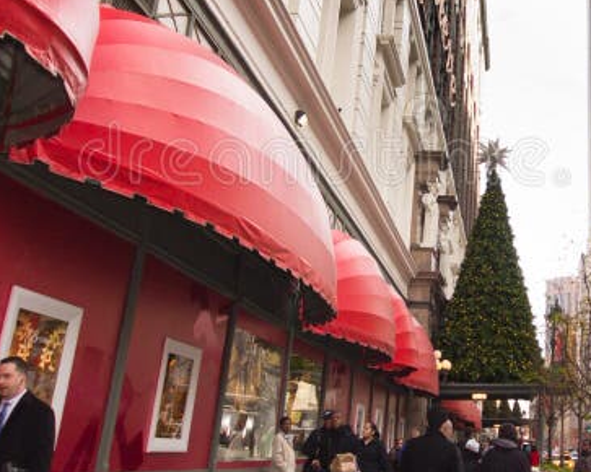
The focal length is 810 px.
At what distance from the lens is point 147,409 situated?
998 cm

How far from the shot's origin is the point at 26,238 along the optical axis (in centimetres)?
737

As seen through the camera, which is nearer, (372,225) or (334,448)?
(334,448)

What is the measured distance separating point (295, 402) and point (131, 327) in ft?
25.7

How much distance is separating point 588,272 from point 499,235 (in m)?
7.55

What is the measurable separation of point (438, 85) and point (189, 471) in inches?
1229

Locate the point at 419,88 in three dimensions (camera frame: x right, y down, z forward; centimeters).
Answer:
(520, -619, 3352)

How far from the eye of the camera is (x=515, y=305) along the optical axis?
41128 mm

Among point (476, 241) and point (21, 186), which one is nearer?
point (21, 186)

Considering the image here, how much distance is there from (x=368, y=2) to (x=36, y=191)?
16544 mm

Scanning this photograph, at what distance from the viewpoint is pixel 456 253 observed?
54.1 metres

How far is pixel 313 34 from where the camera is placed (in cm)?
1634

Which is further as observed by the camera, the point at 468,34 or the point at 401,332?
the point at 468,34

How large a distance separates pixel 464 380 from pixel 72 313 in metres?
34.6

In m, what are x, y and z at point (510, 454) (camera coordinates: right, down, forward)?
(2.58, 2.59, 10.05)

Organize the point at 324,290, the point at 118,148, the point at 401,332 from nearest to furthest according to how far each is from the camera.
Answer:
1. the point at 118,148
2. the point at 324,290
3. the point at 401,332

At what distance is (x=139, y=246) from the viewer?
30.5 ft

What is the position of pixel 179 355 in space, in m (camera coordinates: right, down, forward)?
(-1.48, 1.51, 10.81)

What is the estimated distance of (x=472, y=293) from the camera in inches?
1628

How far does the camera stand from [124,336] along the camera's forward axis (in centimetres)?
913

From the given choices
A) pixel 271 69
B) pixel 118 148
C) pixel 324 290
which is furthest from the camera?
pixel 271 69

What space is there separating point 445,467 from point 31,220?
448 centimetres

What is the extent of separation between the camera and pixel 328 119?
17572 millimetres
